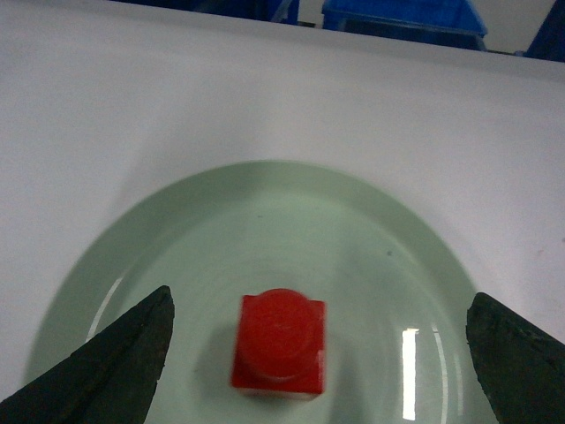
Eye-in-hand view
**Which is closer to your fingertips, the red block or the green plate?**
the red block

